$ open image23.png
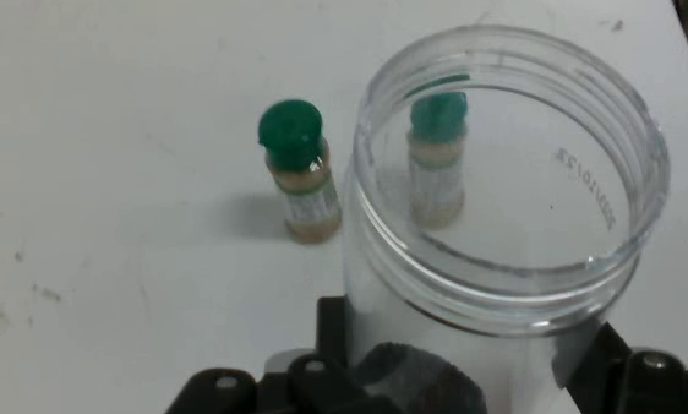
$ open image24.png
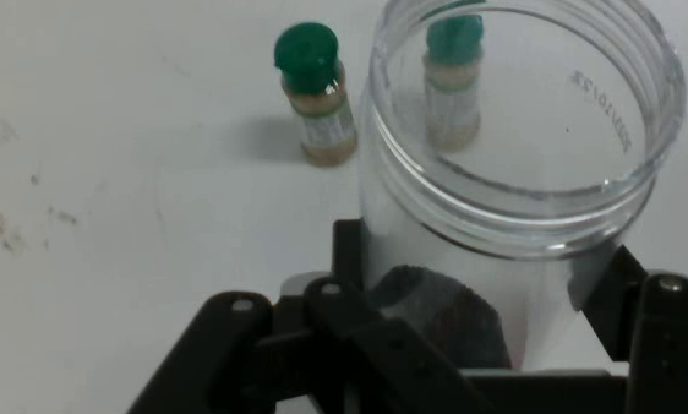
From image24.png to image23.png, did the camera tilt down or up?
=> up
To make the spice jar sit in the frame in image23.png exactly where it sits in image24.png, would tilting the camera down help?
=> yes
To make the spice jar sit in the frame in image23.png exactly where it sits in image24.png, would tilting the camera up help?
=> no
